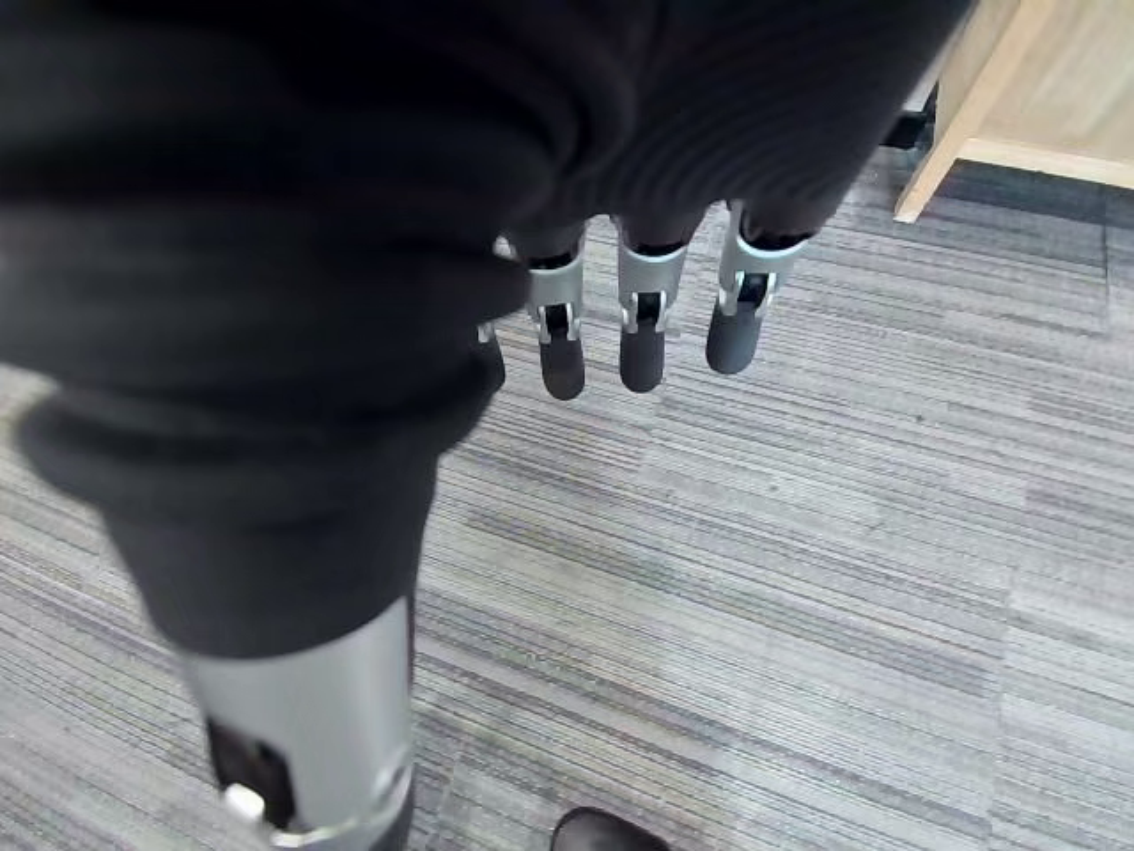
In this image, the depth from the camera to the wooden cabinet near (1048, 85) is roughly 50.2 centimeters.
